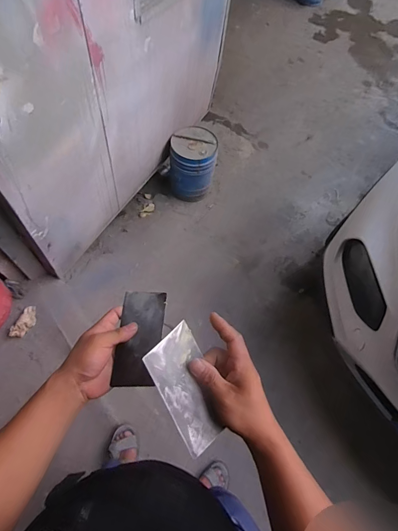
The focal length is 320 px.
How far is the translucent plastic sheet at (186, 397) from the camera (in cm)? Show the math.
Endpoints: (162, 338), (212, 442)
True span ≈ 14.1 cm
Span in the image = sqrt((212 - 162)^2 + (442 - 338)^2) = 115 px
Distance = focal length * true span / span in the image = 320 * 14.1 / 115 = 39.2 cm
